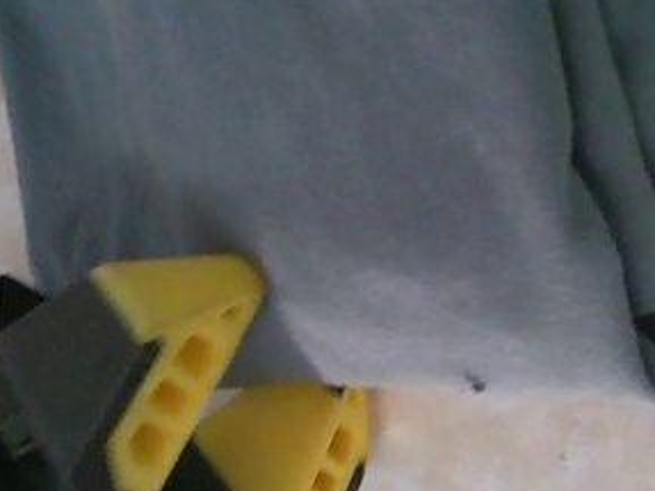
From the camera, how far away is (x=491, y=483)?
24.5cm

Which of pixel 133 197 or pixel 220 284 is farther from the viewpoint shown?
pixel 133 197

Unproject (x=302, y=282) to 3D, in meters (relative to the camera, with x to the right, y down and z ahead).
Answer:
(-0.006, 0.010, 0.239)

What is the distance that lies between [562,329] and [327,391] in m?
0.09

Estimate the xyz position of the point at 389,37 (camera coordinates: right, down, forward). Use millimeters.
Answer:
(14, -46, 201)

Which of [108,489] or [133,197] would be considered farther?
[133,197]

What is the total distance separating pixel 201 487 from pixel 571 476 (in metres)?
0.10

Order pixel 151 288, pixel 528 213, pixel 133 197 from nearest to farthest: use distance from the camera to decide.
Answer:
1. pixel 528 213
2. pixel 151 288
3. pixel 133 197

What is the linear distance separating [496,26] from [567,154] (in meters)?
0.03

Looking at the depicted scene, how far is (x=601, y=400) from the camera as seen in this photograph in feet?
0.70

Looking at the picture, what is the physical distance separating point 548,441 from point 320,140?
97mm

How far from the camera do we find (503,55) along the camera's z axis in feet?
0.60

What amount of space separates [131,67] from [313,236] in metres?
0.09

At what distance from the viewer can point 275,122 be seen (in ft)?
0.76

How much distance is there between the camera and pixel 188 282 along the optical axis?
22.8 centimetres

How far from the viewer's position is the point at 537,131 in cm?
18.2

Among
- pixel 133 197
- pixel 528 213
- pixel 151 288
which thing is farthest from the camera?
pixel 133 197

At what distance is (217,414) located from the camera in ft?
0.90

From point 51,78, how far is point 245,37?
11.3cm

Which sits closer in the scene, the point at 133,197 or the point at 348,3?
the point at 348,3

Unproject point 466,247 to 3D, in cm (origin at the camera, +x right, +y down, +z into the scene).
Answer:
(3.1, 0.1, 20.0)

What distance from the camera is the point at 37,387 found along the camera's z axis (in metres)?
0.22

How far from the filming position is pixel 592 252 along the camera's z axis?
18.5 cm
